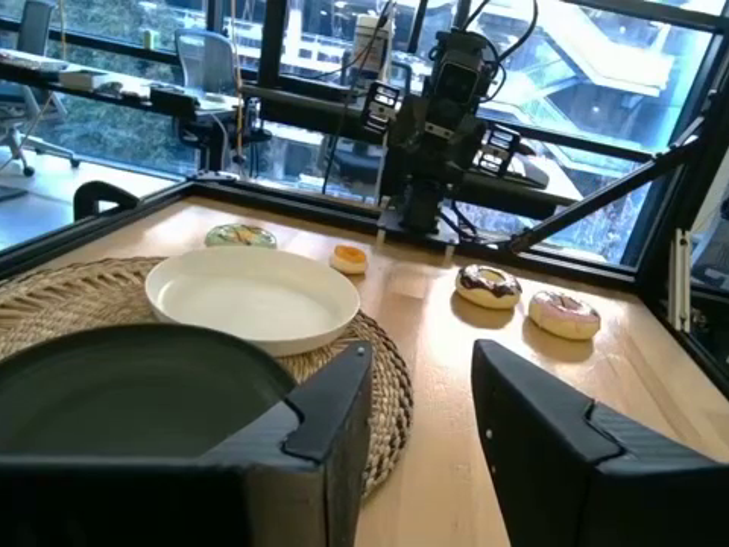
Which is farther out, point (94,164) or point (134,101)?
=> point (94,164)
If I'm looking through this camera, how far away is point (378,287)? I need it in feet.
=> 1.9 feet
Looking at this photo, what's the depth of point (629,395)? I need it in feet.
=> 1.5 feet
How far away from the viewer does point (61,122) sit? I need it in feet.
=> 12.1 feet
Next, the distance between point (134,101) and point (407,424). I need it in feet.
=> 7.3 feet
